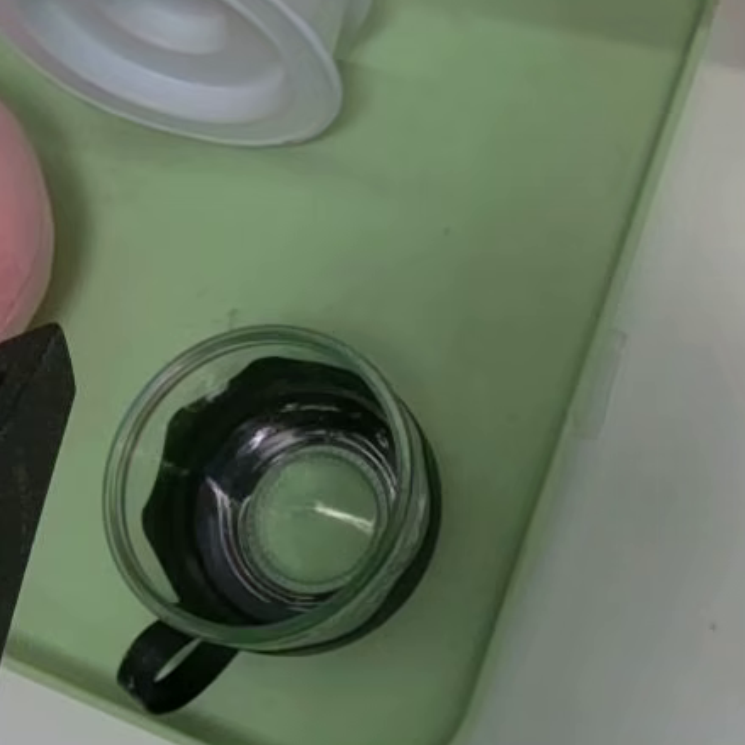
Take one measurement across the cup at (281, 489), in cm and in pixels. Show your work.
True span ≈ 7.8 cm
Edge pixels: (113, 554), (421, 436)
Apparent span = √((421 − 113)² + (554 − 436)²) = 330 px
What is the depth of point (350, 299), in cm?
31.8
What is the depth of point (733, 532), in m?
0.28
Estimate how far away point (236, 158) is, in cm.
34.2
